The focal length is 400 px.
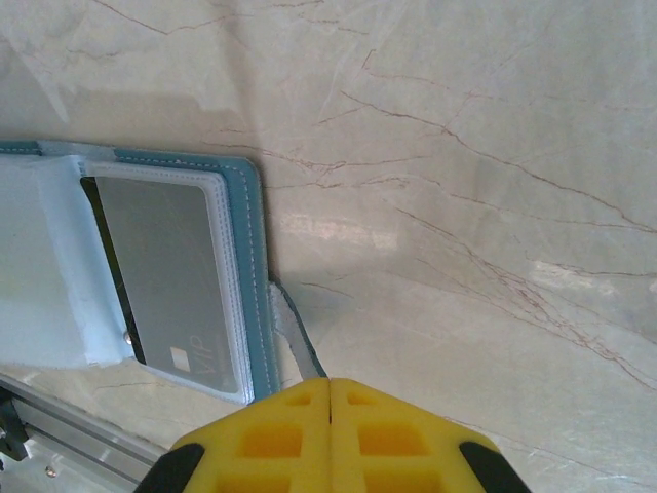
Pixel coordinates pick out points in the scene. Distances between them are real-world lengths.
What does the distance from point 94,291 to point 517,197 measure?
159 mm

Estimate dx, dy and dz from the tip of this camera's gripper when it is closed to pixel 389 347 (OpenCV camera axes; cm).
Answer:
(2.0, -0.3, 3.9)

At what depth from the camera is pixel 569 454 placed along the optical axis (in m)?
0.12

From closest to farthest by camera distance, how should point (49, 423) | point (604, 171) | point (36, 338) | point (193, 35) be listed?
1. point (604, 171)
2. point (193, 35)
3. point (36, 338)
4. point (49, 423)

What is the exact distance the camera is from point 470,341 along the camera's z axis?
11.8 centimetres

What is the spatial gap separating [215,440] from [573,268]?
0.09 m

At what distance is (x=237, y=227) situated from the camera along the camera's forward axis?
0.13m

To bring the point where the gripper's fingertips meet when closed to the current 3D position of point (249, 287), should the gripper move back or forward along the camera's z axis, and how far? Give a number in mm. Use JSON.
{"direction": "forward", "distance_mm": 44}

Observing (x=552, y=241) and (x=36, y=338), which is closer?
(x=552, y=241)

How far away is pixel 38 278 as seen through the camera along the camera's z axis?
6.52 inches

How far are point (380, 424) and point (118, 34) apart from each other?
0.13 m

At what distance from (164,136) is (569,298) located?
129 millimetres

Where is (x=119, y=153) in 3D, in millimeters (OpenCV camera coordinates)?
(-72, -33, 142)

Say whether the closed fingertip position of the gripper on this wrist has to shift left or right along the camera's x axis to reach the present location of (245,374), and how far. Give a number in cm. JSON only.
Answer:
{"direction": "left", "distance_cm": 3.1}

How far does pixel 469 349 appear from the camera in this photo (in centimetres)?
11.9

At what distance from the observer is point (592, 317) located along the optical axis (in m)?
0.10

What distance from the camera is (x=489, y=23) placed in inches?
3.34

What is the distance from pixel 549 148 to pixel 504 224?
0.067 ft

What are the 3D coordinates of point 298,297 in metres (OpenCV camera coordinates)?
(-0.009, 0.017, 0.139)

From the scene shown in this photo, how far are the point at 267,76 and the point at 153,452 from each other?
0.735ft

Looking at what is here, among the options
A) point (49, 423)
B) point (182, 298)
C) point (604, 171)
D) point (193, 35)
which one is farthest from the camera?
point (49, 423)

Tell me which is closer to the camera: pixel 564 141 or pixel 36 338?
pixel 564 141

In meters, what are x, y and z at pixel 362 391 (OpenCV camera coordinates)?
(0.008, 0.029, 0.081)

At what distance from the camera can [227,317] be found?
143mm

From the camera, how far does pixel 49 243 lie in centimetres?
15.4

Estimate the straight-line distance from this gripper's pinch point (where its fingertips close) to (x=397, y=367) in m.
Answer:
0.05
